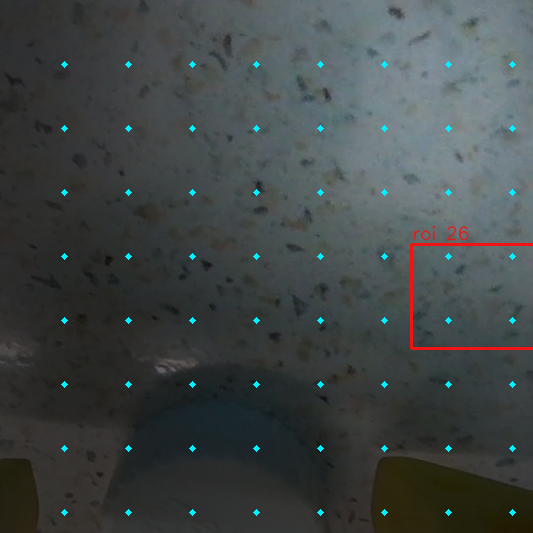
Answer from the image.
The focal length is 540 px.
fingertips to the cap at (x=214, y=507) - 0.4cm
